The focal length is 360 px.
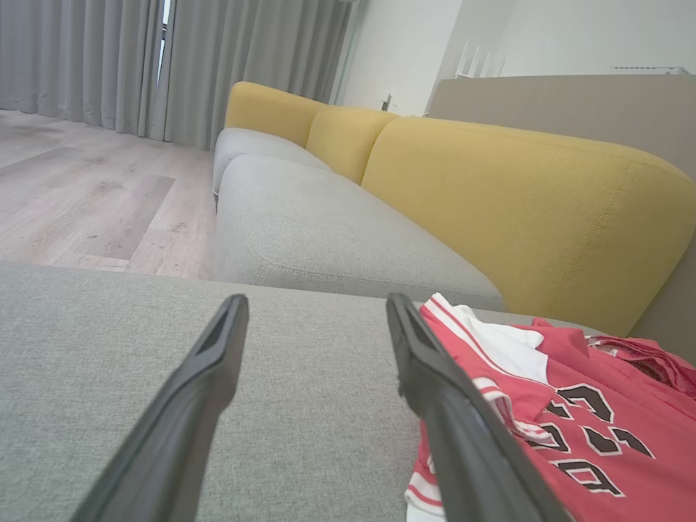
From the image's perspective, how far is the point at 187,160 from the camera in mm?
2584

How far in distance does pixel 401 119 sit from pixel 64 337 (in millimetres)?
1510

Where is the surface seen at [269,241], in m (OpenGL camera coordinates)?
(-0.137, 0.033, -0.610)

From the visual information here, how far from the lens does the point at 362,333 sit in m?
0.343

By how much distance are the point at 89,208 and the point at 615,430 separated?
5.357 feet

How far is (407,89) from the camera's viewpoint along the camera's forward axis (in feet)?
6.770

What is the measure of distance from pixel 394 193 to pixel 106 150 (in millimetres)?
1977

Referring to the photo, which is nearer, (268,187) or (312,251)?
(312,251)

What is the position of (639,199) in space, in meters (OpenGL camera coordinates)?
(0.532, 0.113, -0.686)

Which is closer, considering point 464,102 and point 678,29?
point 678,29

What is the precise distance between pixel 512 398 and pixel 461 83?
1655mm

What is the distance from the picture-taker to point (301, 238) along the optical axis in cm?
63.2

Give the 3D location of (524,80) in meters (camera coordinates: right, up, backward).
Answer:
(0.612, 0.629, -1.301)

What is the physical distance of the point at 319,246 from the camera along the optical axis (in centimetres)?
62.6

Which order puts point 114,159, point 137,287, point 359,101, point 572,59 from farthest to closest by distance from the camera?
point 359,101
point 114,159
point 572,59
point 137,287

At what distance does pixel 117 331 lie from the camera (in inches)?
9.55

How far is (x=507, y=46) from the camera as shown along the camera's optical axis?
1828 millimetres

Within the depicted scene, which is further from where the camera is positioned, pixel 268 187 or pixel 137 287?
pixel 268 187

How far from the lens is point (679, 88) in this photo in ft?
2.814

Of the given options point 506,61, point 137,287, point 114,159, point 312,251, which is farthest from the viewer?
point 114,159

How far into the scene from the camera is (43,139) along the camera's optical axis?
2012 mm

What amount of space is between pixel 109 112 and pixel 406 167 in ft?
9.310

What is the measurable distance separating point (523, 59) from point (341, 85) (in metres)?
1.763
